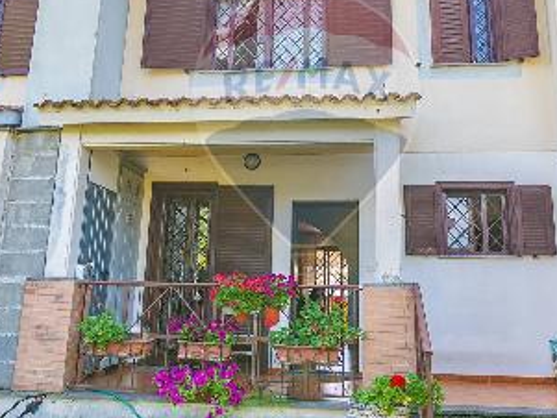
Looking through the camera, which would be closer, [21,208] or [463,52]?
[21,208]

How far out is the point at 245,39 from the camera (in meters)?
9.39

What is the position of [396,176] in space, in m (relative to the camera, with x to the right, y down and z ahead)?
(1.41, -0.40, 6.54)

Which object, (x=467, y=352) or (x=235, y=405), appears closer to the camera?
(x=235, y=405)

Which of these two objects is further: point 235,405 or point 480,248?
point 480,248

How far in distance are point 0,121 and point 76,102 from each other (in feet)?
4.78

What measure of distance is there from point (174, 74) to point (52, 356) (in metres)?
4.76

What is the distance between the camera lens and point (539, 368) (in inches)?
310

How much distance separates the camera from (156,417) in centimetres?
648

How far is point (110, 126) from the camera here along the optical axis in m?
7.24

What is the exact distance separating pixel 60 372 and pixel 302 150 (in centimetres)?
405

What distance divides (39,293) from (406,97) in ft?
16.3

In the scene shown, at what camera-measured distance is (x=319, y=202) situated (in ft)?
30.2

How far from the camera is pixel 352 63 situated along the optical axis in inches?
345

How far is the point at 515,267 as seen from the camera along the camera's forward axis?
8087mm

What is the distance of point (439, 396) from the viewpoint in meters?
5.33

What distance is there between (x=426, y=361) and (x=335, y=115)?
9.67 feet

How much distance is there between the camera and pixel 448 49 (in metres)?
8.64

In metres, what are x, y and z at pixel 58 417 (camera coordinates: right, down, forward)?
(-2.48, 2.33, 6.65)

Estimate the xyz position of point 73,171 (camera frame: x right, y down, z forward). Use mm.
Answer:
(-2628, -510, 7260)

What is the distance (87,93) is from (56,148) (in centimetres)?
131
